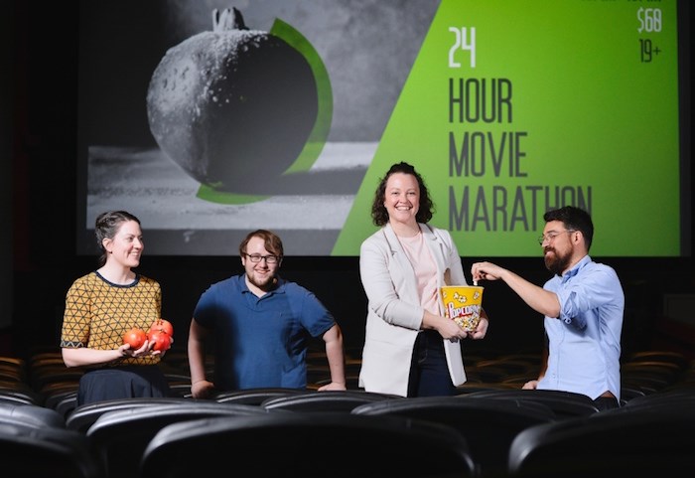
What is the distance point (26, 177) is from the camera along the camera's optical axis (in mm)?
8367

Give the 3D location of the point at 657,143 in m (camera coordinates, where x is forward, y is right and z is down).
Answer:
(8.20, 2.54, -0.78)

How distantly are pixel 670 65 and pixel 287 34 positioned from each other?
3141mm

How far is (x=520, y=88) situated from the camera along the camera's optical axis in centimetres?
819

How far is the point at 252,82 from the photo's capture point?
27.2ft

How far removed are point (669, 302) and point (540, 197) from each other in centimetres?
157

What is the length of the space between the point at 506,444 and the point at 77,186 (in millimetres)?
6761

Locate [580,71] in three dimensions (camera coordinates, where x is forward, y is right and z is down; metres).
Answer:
(8.20, 1.90, -1.37)

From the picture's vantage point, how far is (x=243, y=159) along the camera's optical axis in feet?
27.1

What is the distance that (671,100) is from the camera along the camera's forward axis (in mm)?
8180

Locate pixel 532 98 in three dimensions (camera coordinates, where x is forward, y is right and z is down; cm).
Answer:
(820, 151, -115)

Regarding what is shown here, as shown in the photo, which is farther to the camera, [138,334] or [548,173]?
[548,173]

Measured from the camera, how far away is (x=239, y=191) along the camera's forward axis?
824 centimetres

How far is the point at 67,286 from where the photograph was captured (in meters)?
8.36

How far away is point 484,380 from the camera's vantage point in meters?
5.97

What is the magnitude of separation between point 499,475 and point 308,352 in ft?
22.0

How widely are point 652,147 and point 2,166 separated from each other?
17.4 ft

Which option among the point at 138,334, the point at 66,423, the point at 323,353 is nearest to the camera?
the point at 66,423

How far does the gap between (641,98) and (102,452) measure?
23.3ft

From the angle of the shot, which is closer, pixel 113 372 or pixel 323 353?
pixel 113 372

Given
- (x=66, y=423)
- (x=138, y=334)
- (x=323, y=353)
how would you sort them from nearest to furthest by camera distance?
(x=66, y=423) → (x=138, y=334) → (x=323, y=353)

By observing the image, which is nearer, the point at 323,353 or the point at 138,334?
the point at 138,334

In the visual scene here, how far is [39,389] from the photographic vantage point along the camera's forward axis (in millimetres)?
5000
